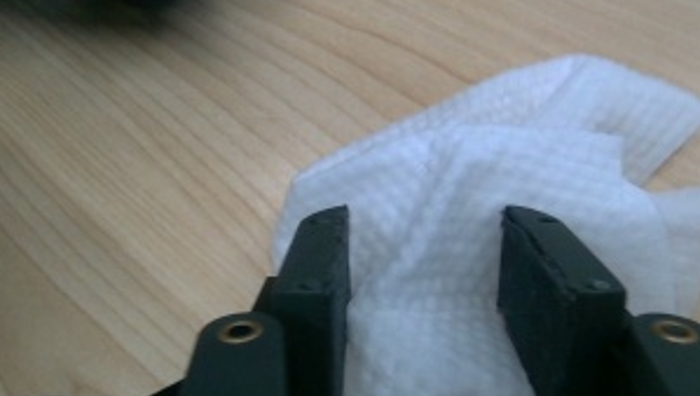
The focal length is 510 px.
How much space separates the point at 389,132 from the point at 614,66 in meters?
0.059

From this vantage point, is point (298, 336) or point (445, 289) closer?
point (298, 336)

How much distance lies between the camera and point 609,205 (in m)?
0.096

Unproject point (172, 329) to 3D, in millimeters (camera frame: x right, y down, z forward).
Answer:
(-41, 31, 121)

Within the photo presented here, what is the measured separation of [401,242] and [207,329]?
0.045 metres

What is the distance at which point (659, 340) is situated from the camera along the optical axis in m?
0.060

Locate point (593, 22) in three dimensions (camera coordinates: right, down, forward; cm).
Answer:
(7.7, -5.5, 15.7)

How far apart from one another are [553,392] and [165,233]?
103 millimetres

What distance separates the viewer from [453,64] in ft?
0.509

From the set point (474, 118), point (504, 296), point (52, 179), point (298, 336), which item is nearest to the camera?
point (298, 336)

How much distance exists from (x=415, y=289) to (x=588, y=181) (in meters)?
0.041

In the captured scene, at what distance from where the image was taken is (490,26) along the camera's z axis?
16.2 cm

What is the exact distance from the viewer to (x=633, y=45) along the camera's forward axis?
5.90 inches

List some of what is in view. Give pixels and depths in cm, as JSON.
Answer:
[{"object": "wipe", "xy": [546, 137], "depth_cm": 10.6}]

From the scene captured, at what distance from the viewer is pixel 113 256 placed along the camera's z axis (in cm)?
13.4

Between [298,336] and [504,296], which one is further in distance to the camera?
[504,296]

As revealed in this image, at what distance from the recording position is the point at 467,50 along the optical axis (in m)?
0.157

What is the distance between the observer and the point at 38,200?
5.80 inches
